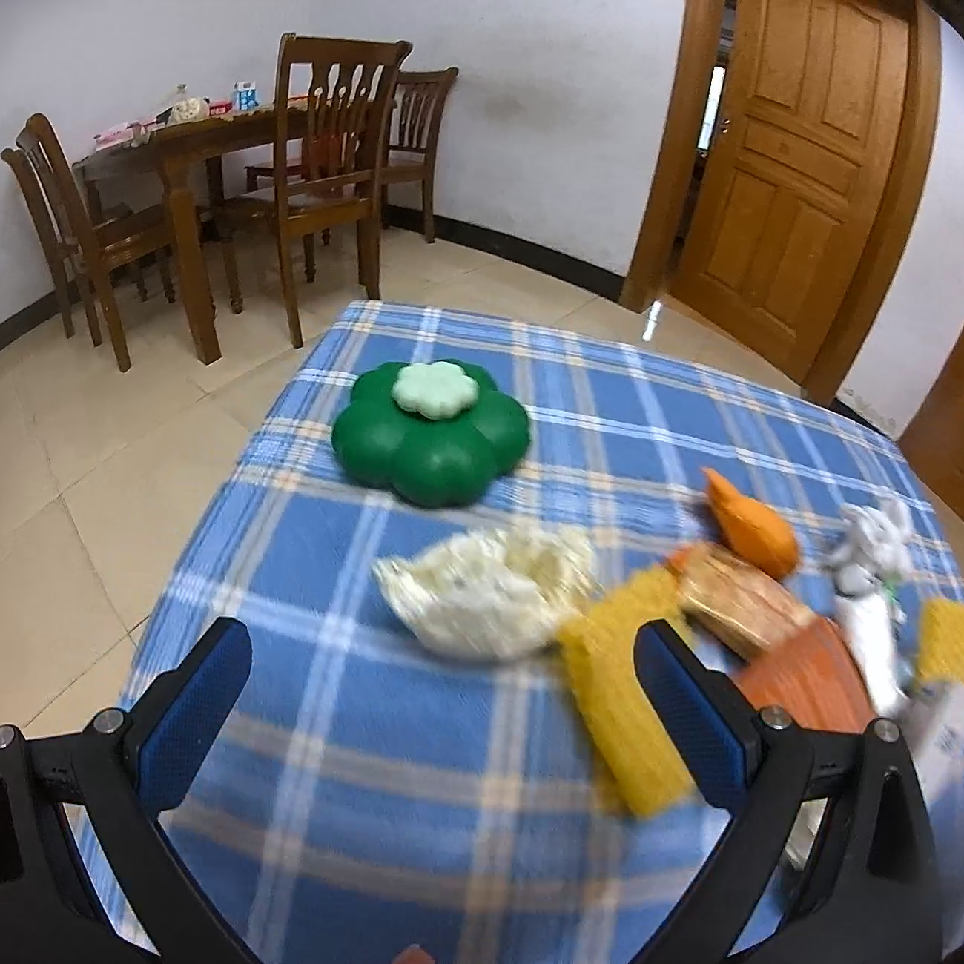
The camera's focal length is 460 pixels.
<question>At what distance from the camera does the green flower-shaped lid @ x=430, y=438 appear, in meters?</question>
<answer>Its depth is about 0.194 meters.</answer>
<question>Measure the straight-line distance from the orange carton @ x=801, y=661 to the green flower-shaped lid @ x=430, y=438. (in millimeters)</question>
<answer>Best guess: 167 millimeters.</answer>
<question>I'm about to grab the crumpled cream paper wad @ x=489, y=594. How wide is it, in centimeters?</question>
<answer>Around 4.2 centimeters, I'd say.</answer>
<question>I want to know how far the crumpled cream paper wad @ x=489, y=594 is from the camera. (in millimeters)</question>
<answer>Close to 124 millimeters.</answer>
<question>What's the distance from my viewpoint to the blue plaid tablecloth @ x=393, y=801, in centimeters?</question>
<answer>I'd estimate 12.1 centimeters.</answer>
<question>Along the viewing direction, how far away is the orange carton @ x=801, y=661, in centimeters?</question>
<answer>Somewhere near 10.2 centimeters.</answer>
